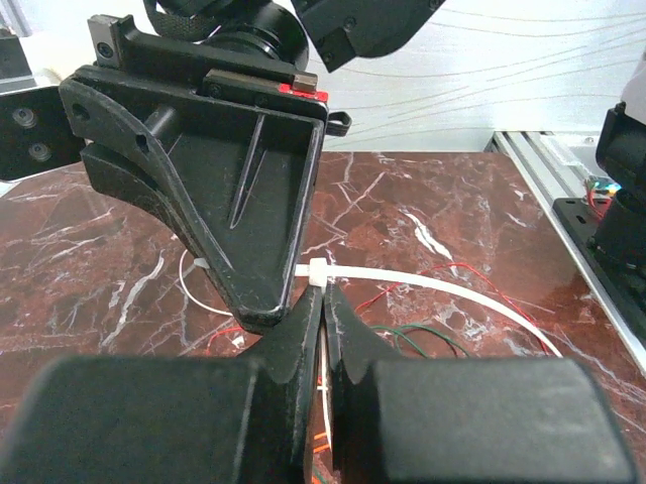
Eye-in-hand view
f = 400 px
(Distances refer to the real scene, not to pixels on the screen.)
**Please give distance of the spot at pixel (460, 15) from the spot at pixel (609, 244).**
0.357 m

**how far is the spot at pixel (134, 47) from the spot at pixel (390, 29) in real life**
0.116 m

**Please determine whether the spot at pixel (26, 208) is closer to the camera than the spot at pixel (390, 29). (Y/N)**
N

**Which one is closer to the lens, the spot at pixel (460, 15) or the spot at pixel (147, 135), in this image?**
The spot at pixel (147, 135)

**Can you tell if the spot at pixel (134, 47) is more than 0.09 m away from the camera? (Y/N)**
Y

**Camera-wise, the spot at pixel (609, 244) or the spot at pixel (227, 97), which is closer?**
The spot at pixel (227, 97)

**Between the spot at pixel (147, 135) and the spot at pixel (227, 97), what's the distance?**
0.034 m

